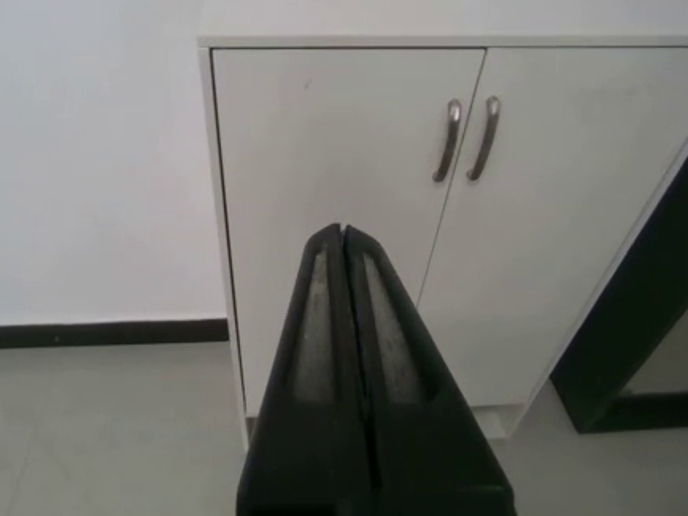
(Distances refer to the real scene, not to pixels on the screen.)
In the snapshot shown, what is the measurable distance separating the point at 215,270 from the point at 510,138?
63.7cm

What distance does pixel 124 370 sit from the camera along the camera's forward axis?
106.9cm

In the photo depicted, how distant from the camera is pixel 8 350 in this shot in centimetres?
106.7

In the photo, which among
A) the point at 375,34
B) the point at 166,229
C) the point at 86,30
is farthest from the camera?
the point at 166,229

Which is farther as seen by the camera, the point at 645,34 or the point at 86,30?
the point at 86,30

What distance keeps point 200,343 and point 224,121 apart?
76.7 centimetres

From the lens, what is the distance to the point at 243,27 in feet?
1.408

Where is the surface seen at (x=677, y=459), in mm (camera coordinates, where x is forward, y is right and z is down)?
(1112, 681, 416)

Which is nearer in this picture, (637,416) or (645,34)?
(645,34)

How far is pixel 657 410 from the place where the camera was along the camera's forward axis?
1139 mm

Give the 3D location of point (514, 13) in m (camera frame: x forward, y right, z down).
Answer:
(0.509, 0.160, -0.233)

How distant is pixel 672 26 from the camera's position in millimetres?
524

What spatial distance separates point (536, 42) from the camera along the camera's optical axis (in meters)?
0.486

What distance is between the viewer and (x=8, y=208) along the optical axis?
837 mm

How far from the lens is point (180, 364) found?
1.094 m

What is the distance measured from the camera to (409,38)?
1.488 ft

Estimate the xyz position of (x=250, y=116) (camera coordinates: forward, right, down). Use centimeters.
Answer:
(47.3, -8.8, -13.0)

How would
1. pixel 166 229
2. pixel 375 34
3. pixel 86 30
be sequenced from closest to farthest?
1. pixel 375 34
2. pixel 86 30
3. pixel 166 229

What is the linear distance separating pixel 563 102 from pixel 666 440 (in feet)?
3.041

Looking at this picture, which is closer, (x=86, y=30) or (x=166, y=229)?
(x=86, y=30)

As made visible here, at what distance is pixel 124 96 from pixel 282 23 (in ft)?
1.314

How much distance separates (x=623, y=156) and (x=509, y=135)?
0.473 feet

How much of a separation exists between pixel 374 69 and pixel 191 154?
17.47 inches
